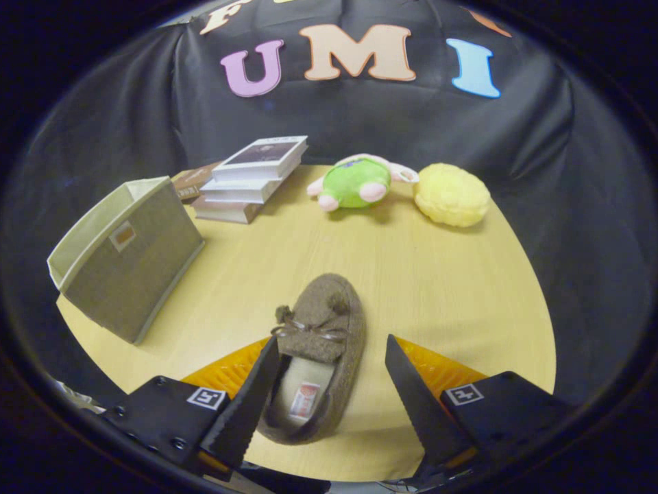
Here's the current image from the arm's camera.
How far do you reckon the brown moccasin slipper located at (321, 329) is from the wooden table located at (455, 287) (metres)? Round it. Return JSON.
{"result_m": 0.23}
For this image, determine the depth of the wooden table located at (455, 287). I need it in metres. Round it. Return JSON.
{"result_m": 0.31}
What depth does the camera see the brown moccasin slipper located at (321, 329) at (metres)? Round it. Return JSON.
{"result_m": 0.20}
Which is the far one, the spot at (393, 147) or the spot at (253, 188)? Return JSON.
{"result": "spot at (393, 147)"}
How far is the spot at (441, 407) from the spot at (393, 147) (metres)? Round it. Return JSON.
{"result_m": 0.82}
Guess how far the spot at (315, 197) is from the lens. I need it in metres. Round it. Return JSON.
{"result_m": 0.52}
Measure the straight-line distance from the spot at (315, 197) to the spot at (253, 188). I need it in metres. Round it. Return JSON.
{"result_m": 0.16}
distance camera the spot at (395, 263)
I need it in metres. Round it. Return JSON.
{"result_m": 0.36}
